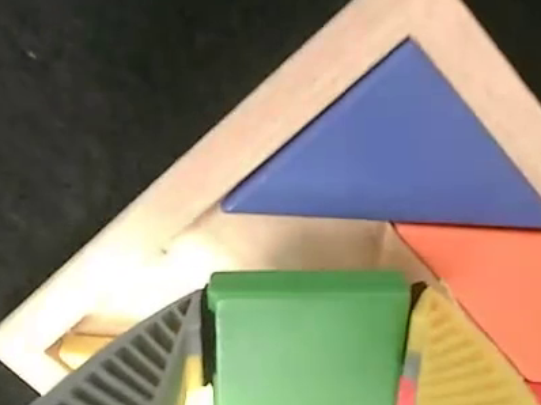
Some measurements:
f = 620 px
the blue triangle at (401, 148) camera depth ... 12.3cm
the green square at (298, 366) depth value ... 11.9cm
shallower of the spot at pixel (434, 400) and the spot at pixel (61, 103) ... the spot at pixel (434, 400)
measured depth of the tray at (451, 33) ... 11.3cm
